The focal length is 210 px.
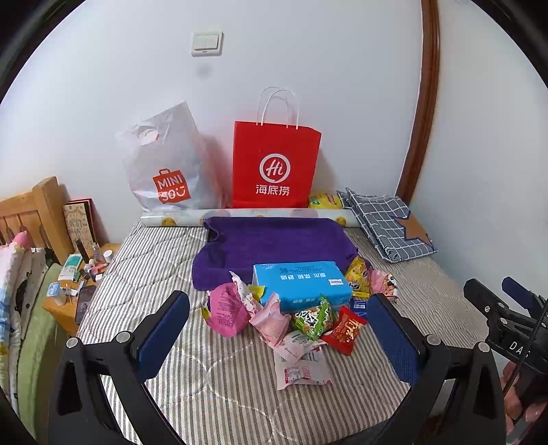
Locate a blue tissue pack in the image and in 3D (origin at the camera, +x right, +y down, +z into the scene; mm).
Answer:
(301, 282), at (38, 80, 331)

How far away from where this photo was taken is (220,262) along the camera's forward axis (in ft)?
1.357

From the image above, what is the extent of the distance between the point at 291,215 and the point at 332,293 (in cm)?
30.1

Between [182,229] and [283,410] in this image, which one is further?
[182,229]

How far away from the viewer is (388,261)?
497mm

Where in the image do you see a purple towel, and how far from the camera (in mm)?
(274,245), 511 mm

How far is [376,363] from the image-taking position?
26.3 centimetres

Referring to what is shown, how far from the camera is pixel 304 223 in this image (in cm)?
58.3

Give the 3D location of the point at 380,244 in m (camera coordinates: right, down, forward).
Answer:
(0.284, 0.032, 0.541)

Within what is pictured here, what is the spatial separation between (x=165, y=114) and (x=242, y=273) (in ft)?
1.250

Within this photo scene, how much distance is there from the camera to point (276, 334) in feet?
0.883

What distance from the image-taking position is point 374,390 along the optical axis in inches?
8.71

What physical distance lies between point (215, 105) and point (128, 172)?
1.025 ft

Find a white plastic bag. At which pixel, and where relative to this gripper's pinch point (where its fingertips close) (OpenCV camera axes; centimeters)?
(164, 164), offset (-28.0, -20.3, 31.8)

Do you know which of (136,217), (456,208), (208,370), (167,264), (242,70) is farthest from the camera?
(136,217)

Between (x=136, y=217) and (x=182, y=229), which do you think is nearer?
(x=182, y=229)

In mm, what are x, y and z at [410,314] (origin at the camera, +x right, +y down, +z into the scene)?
(275, 169, 352)

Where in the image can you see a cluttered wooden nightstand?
[81, 284]

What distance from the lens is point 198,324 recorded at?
0.300 metres

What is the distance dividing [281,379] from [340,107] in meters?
0.729

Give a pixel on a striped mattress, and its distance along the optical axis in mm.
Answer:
[144, 260], 402 mm

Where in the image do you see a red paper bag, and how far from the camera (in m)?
(276, 169), 0.564 m

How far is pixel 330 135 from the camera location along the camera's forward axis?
2.096 feet
